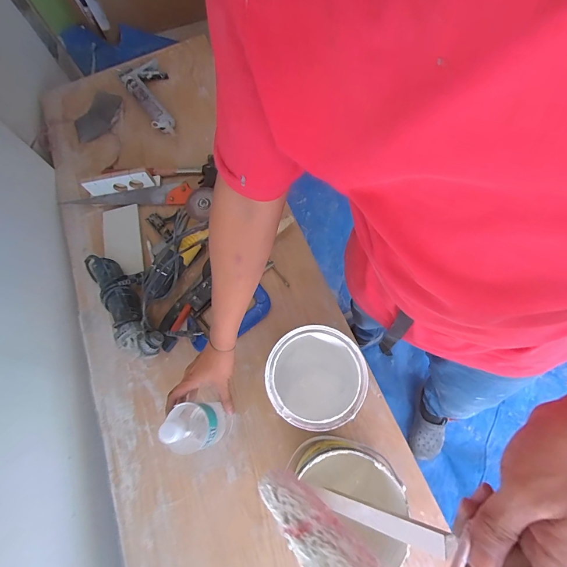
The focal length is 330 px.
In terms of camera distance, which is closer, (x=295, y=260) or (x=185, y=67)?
(x=295, y=260)

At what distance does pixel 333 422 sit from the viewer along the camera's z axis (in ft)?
1.676

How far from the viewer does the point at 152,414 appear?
2.363 feet

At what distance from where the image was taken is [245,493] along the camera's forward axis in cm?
65.7

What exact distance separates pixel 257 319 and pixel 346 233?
0.923m

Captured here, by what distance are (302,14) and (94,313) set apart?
0.825 meters

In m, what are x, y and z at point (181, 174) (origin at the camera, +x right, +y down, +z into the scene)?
(-0.291, -0.313, 0.936)

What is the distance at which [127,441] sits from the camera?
707mm

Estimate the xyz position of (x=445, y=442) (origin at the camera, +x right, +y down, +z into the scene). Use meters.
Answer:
(0.603, 0.590, 1.213)

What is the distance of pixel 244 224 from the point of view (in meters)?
0.420

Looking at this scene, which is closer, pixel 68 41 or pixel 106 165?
pixel 106 165

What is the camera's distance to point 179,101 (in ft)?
3.468

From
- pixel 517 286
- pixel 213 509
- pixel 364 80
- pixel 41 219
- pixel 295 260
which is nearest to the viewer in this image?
pixel 364 80

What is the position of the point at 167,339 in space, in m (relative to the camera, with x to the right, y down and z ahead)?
(-0.267, 0.129, 0.749)

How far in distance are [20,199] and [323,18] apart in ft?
3.322

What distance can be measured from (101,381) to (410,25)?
2.739 feet

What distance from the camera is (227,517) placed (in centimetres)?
64.8

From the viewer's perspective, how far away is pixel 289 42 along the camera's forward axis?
21.8 cm

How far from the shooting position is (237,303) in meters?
0.500

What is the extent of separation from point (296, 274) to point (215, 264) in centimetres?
38.0

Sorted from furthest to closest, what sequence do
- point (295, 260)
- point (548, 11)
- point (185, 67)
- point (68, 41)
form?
point (68, 41) > point (185, 67) > point (295, 260) > point (548, 11)

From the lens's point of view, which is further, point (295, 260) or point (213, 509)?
point (295, 260)

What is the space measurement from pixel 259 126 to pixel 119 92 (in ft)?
3.473
